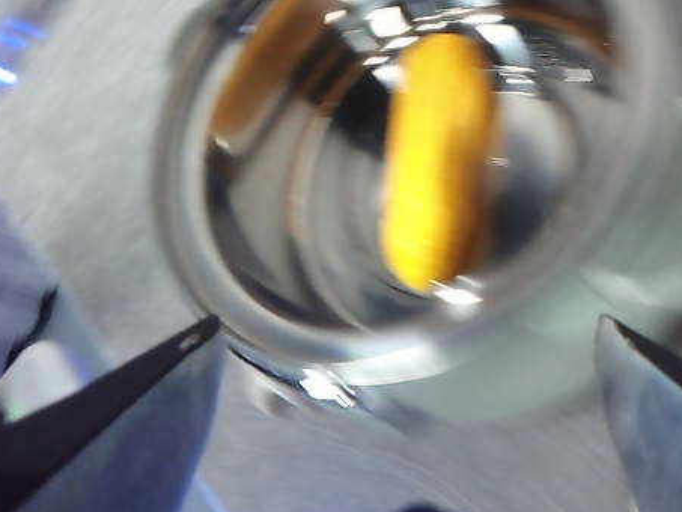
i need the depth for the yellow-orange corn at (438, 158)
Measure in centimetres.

31.2 centimetres

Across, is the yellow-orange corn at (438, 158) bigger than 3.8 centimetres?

yes

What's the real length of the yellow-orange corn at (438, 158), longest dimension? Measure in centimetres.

12.9 centimetres

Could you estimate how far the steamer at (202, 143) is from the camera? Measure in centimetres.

32.4 centimetres

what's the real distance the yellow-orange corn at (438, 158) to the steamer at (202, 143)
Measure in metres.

0.113 metres

